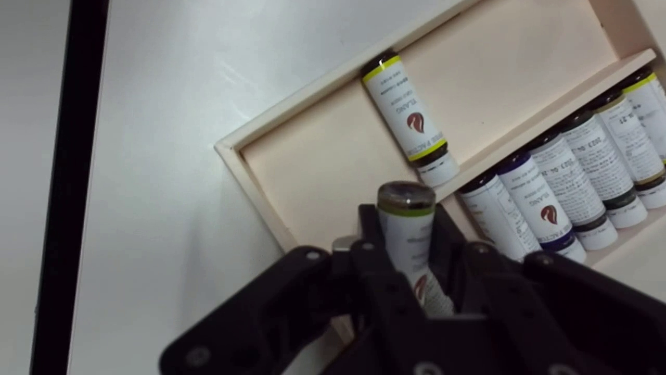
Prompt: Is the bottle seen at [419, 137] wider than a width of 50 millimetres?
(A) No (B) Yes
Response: (A) No

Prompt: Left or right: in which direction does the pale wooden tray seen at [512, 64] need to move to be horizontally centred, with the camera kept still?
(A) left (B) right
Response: (A) left

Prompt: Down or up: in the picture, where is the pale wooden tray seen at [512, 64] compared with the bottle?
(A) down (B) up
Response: (B) up

